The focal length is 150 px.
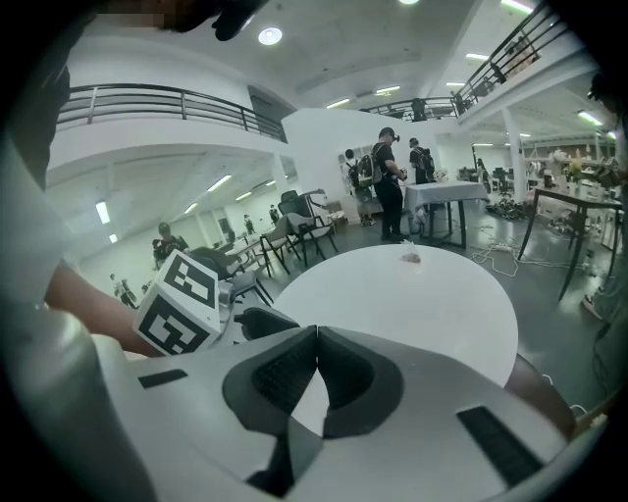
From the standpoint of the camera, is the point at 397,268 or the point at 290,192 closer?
the point at 397,268

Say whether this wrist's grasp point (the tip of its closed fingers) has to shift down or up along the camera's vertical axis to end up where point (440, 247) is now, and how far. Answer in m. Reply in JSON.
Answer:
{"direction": "up", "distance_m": 0.116}

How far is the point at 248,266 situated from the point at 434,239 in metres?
3.090

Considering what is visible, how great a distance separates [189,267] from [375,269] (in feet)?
1.298

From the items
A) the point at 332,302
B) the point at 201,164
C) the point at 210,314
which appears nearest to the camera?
the point at 210,314

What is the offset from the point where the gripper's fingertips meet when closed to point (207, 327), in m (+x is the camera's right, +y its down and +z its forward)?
(-0.085, 0.010, -0.007)

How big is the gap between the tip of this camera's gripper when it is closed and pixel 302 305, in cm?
25.0

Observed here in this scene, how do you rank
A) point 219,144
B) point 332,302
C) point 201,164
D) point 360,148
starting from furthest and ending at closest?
point 360,148 → point 201,164 → point 219,144 → point 332,302

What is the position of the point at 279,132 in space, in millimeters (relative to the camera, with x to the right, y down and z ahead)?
(-1230, -3835, 3915)

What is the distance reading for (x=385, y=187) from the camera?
1.837 metres

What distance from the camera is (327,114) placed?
10.680 ft

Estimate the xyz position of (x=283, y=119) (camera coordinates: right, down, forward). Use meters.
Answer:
(-1.088, -4.211, 3.682)

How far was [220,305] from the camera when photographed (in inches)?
5.79

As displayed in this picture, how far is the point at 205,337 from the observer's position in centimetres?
9.9

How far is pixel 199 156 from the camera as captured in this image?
234.8 cm

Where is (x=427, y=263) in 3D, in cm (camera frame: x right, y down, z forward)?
(28.4, 2.8, 33.3)

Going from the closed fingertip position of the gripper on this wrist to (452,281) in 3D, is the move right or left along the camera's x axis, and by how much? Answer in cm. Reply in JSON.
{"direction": "right", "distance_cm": 29.5}

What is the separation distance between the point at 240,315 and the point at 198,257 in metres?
1.421

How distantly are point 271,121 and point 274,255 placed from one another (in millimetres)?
4186

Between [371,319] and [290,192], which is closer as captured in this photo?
[371,319]

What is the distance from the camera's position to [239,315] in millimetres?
173

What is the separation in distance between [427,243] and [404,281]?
78.15 inches

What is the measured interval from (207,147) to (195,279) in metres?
3.184

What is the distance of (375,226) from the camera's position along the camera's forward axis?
123.47 inches

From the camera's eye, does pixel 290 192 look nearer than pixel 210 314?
No

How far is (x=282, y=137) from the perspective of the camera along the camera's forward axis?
395.0cm

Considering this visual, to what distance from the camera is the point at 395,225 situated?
212.3cm
